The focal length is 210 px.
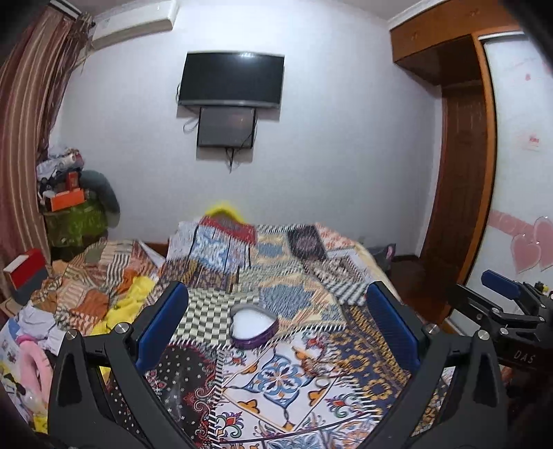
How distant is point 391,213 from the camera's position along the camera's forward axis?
6.071 ft

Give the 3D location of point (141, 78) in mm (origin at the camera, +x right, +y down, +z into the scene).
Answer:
(-1072, -1133, 1122)

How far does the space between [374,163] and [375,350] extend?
1.699m

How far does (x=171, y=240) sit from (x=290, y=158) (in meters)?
1.111

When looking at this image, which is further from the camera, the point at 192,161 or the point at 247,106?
the point at 192,161

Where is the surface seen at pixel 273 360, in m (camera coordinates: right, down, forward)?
(-0.005, 0.226, 0.295)

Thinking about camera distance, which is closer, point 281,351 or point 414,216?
point 281,351

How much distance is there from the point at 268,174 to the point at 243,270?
1015 millimetres

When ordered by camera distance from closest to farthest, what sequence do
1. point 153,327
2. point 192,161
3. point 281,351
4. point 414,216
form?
point 153,327 → point 281,351 → point 192,161 → point 414,216

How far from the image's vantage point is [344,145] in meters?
1.572

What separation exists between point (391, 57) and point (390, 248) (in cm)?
184.6

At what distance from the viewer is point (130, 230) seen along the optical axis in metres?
1.471

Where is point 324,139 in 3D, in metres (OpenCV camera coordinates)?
(0.366, -0.649, 1.532)

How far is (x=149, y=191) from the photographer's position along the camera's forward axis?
55.88 inches

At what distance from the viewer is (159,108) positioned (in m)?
1.246

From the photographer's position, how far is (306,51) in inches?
50.20

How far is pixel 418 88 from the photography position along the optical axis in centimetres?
149.3

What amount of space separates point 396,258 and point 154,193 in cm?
240.7

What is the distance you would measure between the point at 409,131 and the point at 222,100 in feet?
5.541

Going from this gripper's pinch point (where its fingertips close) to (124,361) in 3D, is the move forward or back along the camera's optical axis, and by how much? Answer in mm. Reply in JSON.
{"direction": "back", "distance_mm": 84}

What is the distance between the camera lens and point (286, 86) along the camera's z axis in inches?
53.51

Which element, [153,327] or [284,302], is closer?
[153,327]

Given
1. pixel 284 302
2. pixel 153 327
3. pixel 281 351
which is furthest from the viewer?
pixel 284 302

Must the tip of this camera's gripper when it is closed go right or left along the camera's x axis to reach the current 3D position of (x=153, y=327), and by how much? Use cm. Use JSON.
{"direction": "left", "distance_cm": 5.3}

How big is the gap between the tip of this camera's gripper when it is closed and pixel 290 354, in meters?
0.250

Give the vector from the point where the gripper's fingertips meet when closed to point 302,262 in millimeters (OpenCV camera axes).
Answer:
(84, 99, 570)

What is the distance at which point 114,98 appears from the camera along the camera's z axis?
43.91 inches
